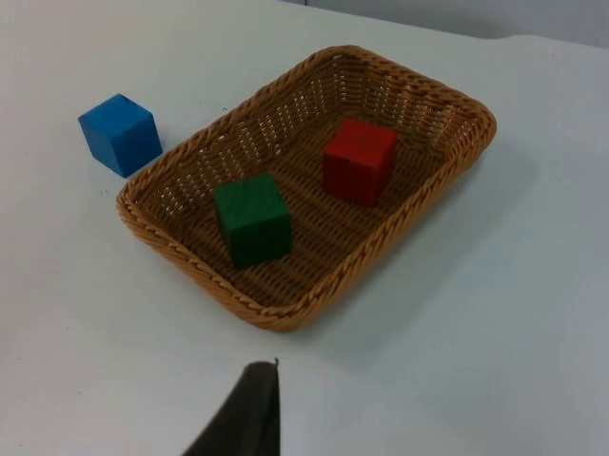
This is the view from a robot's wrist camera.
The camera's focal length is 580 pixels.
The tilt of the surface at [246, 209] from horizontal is 1°.
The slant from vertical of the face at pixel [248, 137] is 17°.
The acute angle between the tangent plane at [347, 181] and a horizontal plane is 89°.
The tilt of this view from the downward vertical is 41°.
